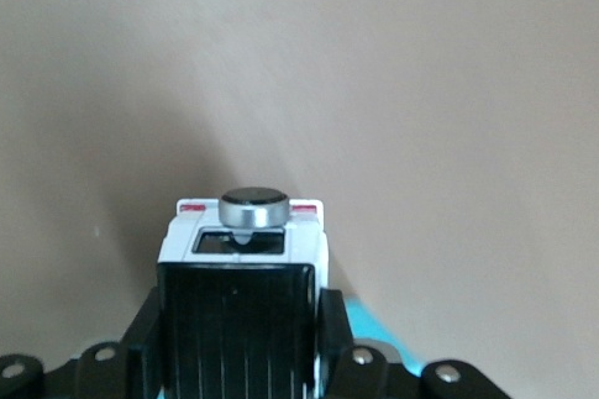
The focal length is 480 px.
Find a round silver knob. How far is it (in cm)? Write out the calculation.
Position in the image: (255, 206)
Endpoints: (219, 208), (289, 208)
Span in the image = 289 - 219 = 70 px
Actual span ~ 2.3 cm
Distance = focal length * actual span / span in the image = 480 * 2.3 / 70 = 15.8 cm
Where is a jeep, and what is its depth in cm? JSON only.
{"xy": [238, 321], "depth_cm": 13.6}
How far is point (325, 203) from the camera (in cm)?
32.4
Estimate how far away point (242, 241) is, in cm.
15.0
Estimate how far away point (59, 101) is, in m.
0.284
